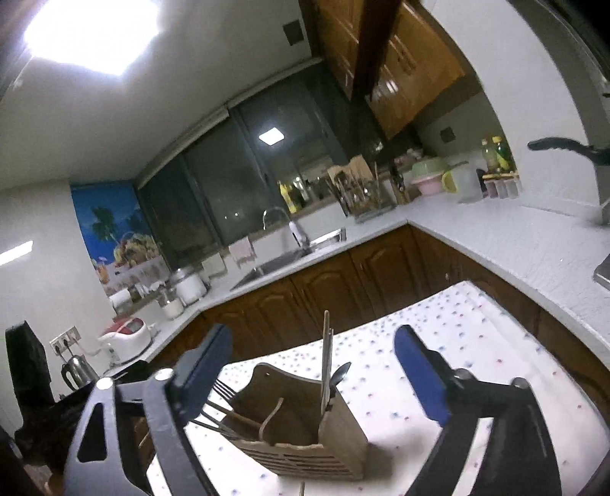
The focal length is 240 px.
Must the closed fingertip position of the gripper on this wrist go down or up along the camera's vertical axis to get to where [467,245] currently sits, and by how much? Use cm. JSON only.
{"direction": "up", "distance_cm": 8.0}

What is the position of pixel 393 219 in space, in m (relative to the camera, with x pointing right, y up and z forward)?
(0.456, 0.231, 1.219)

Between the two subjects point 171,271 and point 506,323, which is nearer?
point 506,323

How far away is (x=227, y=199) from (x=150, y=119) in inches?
40.56

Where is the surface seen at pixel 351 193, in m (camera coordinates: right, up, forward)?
(0.267, 0.442, 1.459)

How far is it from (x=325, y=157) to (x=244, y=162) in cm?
69.5

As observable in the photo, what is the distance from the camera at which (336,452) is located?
172 mm

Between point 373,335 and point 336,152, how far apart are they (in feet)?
5.233

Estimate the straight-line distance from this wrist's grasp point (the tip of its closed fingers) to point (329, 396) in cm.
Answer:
13.7

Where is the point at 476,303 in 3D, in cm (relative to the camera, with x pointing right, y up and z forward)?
(33.5, -8.3, 38.2)

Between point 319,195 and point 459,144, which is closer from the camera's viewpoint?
point 459,144

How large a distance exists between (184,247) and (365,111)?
209.8 cm

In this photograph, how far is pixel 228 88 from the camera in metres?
1.472

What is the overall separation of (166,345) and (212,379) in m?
1.324

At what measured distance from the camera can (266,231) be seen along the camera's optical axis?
1804 millimetres

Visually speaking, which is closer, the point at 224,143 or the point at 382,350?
the point at 382,350

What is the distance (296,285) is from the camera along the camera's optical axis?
1308mm

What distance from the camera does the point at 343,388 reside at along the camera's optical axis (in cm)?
37.9

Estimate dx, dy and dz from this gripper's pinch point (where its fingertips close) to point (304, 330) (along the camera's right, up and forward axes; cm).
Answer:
(-3.2, -37.5, 125.6)

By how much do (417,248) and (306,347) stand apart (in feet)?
2.868

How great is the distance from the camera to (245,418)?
243 millimetres

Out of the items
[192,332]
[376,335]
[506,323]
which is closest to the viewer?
[506,323]

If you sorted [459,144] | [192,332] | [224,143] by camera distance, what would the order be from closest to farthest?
1. [459,144]
2. [192,332]
3. [224,143]

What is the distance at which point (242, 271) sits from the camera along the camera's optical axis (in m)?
1.921

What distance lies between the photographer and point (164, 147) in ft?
5.817

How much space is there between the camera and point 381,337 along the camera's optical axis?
46.6 centimetres

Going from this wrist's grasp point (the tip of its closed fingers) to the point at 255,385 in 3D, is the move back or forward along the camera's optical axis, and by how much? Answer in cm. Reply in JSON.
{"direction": "forward", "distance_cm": 12.1}
